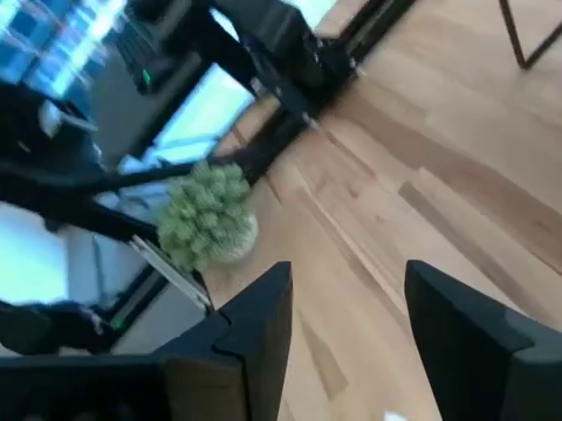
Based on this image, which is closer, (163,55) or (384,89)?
(384,89)

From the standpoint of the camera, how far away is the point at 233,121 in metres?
0.769

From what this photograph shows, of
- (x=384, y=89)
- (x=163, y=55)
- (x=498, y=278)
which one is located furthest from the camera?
(x=163, y=55)

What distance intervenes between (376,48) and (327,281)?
0.367 meters

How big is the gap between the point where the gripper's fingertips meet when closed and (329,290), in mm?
369

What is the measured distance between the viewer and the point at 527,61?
400 mm

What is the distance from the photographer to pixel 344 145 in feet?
1.778

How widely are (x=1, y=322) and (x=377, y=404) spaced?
528 millimetres

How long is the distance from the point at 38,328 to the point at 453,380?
69.3 centimetres

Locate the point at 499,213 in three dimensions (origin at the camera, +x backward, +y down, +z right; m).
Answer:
(-0.361, 0.003, 0.220)

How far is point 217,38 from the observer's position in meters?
0.837

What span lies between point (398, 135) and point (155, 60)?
0.679 metres

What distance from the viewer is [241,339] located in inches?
2.51

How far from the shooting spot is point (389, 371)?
1.241 ft

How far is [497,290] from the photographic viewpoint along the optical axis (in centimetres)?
33.7

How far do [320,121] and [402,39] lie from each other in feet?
0.561

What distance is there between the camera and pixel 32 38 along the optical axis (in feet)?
9.635

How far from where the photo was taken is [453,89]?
0.453 m

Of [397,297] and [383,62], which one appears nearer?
[397,297]

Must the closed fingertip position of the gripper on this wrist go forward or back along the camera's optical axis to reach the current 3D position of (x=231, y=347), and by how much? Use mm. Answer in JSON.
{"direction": "back", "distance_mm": 46}

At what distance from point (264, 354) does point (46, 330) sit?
2.255 feet

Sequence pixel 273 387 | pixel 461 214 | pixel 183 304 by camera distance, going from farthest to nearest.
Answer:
pixel 183 304 → pixel 461 214 → pixel 273 387

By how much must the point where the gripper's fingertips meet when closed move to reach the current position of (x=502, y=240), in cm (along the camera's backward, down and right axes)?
(-24.2, 1.1, 19.5)

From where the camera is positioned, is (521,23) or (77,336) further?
(77,336)

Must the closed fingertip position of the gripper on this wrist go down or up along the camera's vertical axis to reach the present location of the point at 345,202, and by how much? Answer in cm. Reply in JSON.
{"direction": "up", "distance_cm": 2.9}

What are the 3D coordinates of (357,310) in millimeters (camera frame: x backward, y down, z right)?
(-428, 115, 89)

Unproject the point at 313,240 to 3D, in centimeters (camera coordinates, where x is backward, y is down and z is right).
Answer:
(-51.4, 4.0, 4.5)
